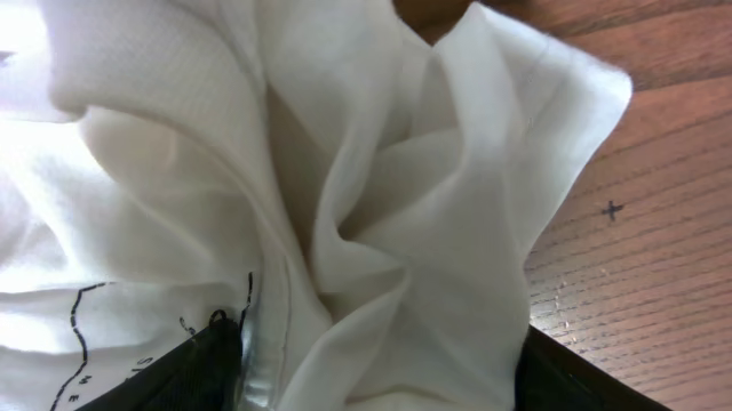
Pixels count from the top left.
The gap from the gripper tips to the cloth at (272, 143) is around 5.5 centimeters.
